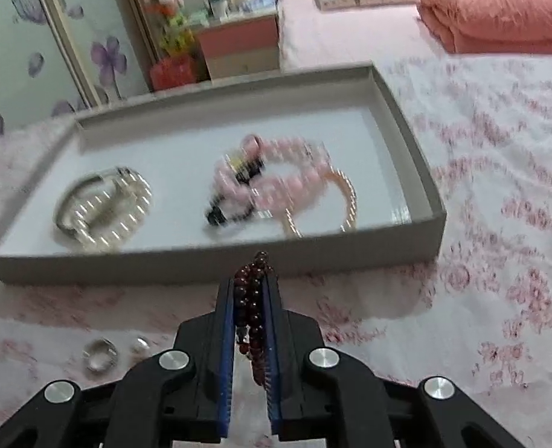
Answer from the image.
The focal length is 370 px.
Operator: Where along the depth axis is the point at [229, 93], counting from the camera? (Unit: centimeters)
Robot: 34.6 centimeters
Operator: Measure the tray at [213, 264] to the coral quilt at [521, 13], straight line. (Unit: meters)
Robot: 1.210 meters
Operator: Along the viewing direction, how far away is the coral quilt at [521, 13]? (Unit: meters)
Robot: 0.828 meters
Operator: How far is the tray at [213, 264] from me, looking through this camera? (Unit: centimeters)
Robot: 20.2 centimeters
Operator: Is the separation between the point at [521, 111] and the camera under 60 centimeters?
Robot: yes
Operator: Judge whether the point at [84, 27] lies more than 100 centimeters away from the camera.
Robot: yes
